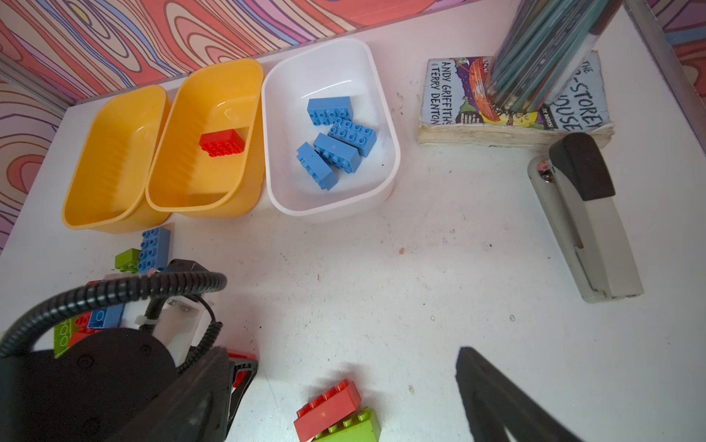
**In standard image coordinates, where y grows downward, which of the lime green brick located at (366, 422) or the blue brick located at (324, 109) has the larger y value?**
the lime green brick

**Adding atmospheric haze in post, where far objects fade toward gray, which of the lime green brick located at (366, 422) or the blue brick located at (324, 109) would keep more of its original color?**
the lime green brick

